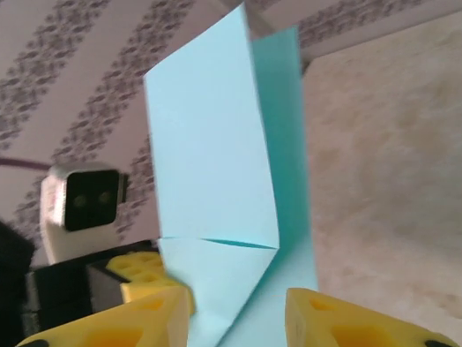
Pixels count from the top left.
gripper-frame in-plane gripper move to the light-blue paper @ (x=224, y=96): 0.5cm to the left and 3.9cm up
TCP to the light-blue paper @ (x=224, y=96) along tool axis: 7.3cm
